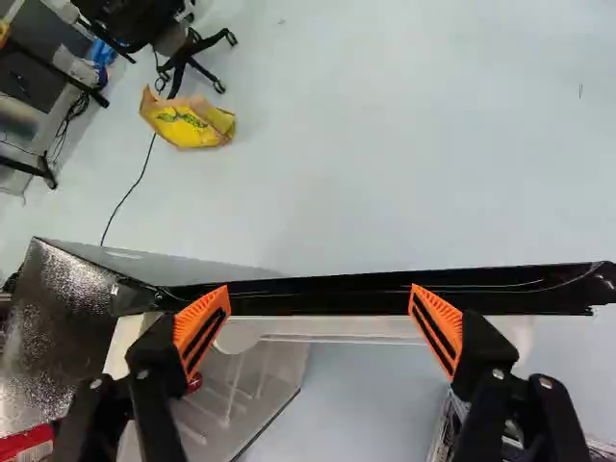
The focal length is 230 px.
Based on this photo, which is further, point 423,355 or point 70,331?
point 423,355

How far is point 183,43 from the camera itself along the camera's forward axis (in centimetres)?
132.8

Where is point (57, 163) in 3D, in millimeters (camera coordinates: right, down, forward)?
(-2466, -739, 2099)

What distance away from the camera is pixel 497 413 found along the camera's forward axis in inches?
3.49

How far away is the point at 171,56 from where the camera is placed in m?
1.377

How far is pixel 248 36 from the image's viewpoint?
5.082ft

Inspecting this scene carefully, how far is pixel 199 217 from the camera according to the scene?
4.532 feet

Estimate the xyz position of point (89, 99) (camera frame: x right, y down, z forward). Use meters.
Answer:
(-2.149, -1.337, 2.096)

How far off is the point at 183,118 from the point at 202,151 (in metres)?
0.220

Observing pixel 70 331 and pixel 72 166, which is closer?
pixel 70 331

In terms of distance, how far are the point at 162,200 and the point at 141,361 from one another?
1.727 m

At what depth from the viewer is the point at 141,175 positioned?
5.351 feet

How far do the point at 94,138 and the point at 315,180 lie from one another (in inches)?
85.11

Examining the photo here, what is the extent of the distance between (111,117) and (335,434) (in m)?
2.783

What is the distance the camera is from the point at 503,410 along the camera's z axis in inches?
3.56

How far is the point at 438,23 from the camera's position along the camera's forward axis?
112.0 centimetres

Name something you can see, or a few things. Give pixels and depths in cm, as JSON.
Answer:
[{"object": "yellow bag", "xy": [188, 123], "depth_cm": 130.6}]

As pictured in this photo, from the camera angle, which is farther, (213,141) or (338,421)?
(213,141)
